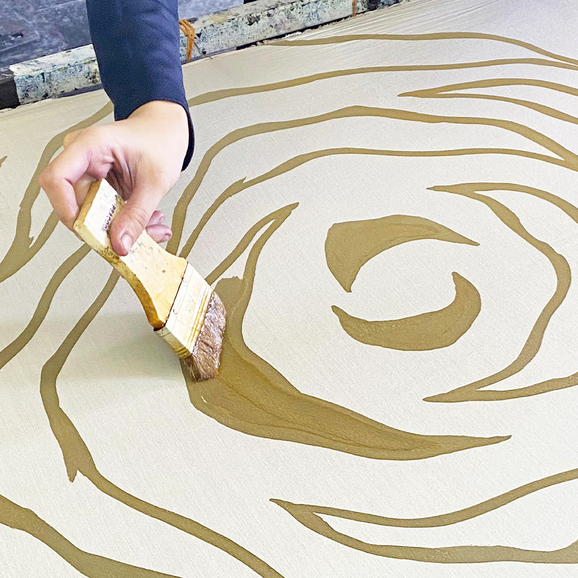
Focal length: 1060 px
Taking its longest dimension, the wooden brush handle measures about 11 centimeters.
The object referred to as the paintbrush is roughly 17 centimeters long.
